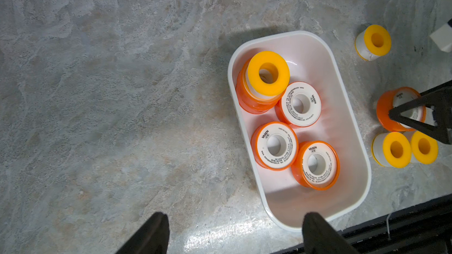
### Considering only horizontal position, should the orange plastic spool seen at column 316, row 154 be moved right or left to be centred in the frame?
Left.

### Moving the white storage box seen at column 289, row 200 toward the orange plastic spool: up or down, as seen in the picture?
Up.

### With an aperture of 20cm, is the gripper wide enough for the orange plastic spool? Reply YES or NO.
YES.

